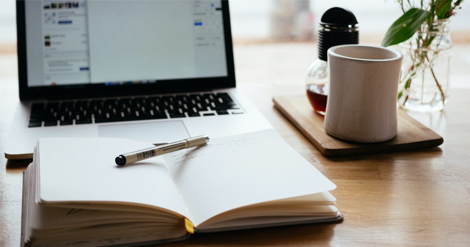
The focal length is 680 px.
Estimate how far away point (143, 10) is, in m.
0.960
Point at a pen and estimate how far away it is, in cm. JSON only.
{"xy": [160, 149], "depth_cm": 72.5}
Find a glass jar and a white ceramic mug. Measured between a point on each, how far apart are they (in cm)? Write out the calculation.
Glass jar: pixel (426, 68), depth ≈ 90.0 cm
White ceramic mug: pixel (362, 92), depth ≈ 77.7 cm
Offset in the image plane ≈ 11.4 cm
Depth offset = 90.0 - 77.7 = 12.3 cm
Total distance = sqrt(offset in the image plane^2 + depth offset^2) = sqrt(11.4^2 + 12.3^2) = 16.8 cm
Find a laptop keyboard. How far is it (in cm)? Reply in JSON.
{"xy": [131, 109], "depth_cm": 90.3}
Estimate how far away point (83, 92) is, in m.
0.944
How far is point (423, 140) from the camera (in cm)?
81.5
